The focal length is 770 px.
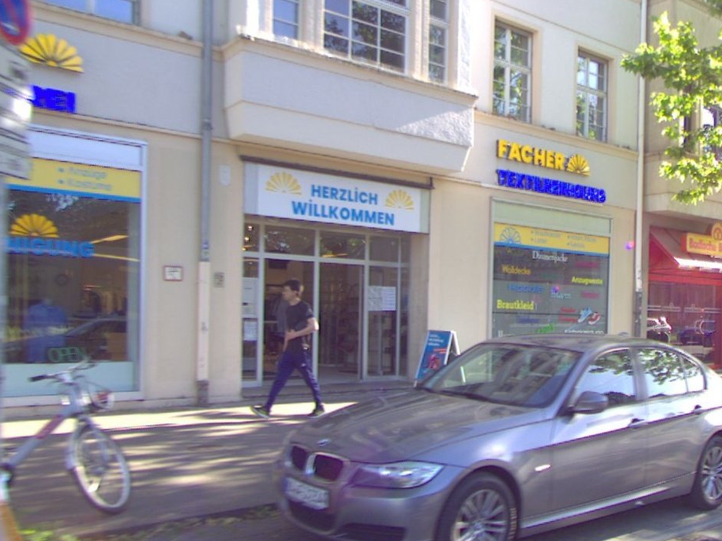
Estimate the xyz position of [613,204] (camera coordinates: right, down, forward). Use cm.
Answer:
(547, -139, 1615)

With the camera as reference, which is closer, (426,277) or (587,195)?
(426,277)

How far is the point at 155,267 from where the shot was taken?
1103 cm

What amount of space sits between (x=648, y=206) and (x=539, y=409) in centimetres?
1314

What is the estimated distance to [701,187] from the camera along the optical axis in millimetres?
14413

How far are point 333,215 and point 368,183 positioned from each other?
87cm

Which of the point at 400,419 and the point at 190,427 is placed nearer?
the point at 400,419

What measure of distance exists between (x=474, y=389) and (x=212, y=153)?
7.05m

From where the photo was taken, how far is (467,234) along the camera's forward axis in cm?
1391

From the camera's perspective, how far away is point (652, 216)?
16.9 m

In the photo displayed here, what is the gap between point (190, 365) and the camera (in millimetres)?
11215

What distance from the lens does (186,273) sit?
1125 cm

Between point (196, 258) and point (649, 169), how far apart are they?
1044 cm

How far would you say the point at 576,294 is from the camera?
1557cm

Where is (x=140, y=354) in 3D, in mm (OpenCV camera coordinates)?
(-2892, 1101, 10679)

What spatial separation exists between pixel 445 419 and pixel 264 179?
7674 millimetres

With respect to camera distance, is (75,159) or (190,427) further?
(75,159)

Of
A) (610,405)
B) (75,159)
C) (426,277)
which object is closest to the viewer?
(610,405)

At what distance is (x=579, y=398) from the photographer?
5.04 meters

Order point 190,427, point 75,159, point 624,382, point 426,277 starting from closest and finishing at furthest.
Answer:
point 624,382 < point 190,427 < point 75,159 < point 426,277

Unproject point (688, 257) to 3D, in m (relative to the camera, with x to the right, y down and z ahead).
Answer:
(8.01, -0.33, 17.93)

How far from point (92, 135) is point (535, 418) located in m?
7.73

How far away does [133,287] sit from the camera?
10993mm
